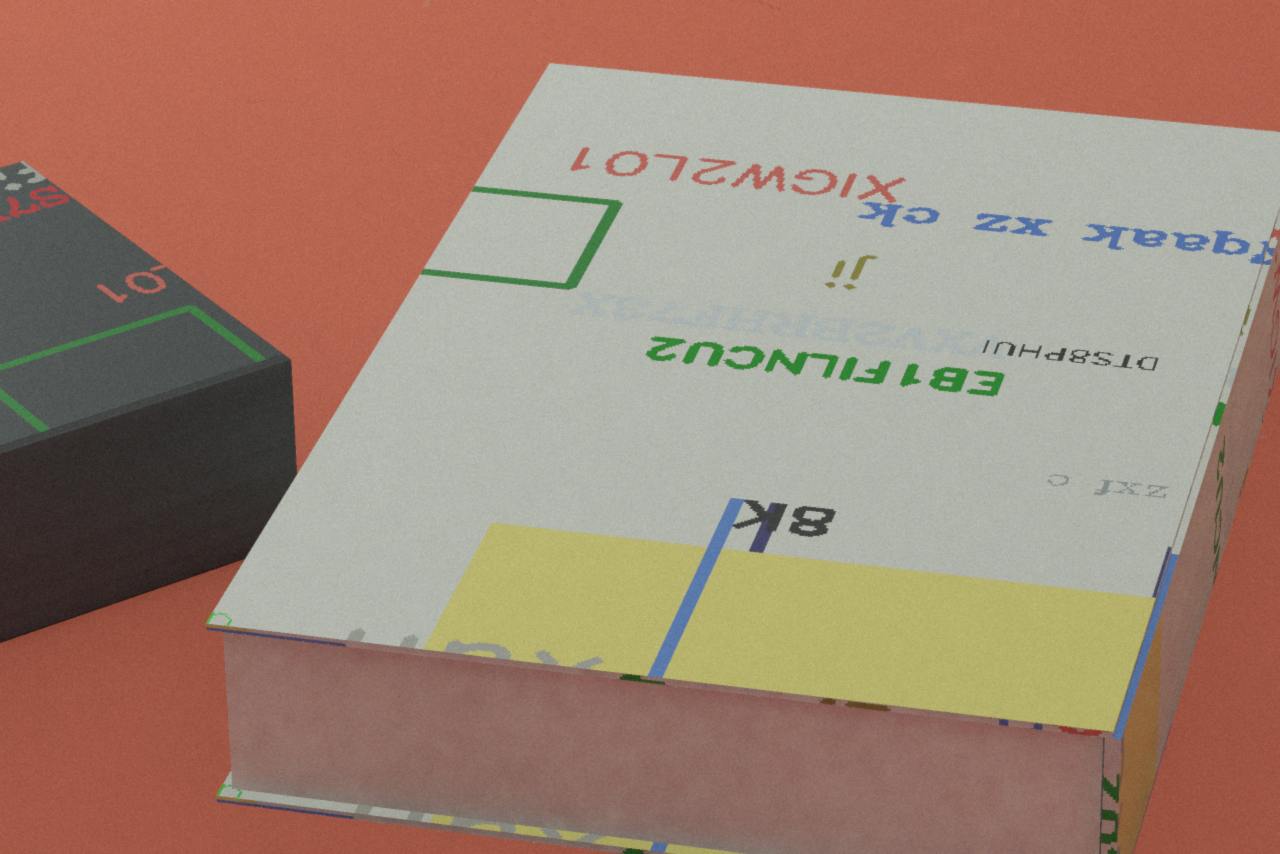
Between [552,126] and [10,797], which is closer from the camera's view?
[10,797]

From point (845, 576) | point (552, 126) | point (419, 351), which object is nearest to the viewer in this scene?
point (845, 576)

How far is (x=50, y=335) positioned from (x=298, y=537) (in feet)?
0.20

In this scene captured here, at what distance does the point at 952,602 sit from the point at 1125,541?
0.03 metres

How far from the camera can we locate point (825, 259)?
2.502 feet

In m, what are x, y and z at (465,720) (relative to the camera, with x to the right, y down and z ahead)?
(-0.022, 0.037, 0.676)

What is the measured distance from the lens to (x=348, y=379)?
790mm

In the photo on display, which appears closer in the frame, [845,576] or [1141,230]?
[845,576]

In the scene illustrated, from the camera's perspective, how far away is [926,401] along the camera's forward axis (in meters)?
0.72

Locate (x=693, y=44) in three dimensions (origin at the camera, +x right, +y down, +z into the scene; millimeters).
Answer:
(9, -64, 891)

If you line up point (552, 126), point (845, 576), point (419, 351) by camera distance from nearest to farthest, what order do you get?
1. point (845, 576)
2. point (419, 351)
3. point (552, 126)

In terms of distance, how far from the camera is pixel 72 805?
2.262 feet

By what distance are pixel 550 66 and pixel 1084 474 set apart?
0.15 meters

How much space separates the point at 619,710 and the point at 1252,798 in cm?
8.4

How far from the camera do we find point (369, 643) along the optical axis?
0.67 m

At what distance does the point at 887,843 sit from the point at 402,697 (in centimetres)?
6.4

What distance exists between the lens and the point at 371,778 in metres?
0.68

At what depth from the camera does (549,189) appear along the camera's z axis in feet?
2.57

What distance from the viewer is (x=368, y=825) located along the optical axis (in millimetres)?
684

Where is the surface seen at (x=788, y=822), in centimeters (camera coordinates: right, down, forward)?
(1.9, 5.0, 67.2)

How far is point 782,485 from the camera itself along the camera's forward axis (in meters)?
0.71

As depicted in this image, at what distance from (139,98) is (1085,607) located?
25.4 cm

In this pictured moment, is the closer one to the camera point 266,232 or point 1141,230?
point 1141,230
